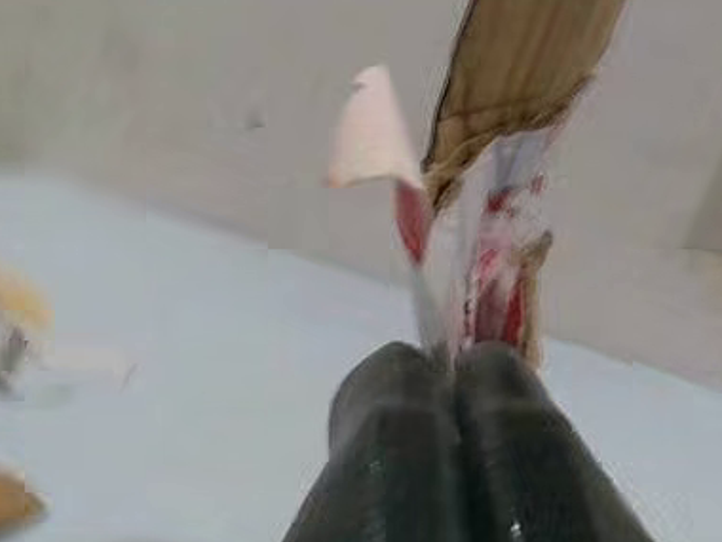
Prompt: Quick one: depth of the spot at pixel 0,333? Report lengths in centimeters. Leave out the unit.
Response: 34.2

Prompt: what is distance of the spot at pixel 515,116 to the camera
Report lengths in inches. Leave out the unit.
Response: 4.8

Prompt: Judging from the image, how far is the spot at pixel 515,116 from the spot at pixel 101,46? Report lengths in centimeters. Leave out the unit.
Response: 83.8

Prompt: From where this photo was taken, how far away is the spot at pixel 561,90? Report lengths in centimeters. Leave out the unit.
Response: 12.6

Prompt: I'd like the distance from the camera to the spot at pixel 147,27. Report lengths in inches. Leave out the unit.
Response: 33.8

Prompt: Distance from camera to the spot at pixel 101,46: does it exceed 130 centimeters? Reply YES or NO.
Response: NO

